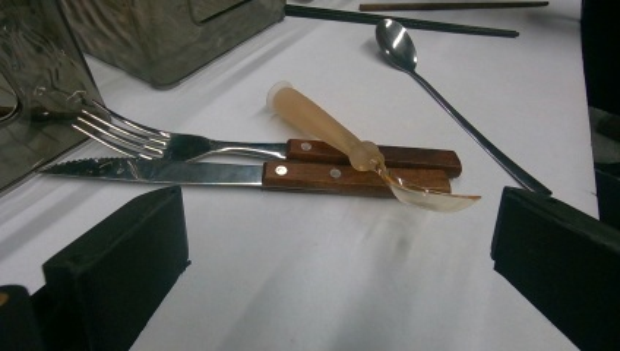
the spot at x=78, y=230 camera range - 5 inches.
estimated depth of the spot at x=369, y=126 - 8 inches.
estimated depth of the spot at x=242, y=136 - 7 inches.
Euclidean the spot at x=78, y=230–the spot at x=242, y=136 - 4 inches.
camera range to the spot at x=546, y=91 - 10 inches.
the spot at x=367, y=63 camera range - 10 inches.
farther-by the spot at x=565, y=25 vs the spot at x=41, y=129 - 8 inches.
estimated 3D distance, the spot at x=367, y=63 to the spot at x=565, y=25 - 11 inches.
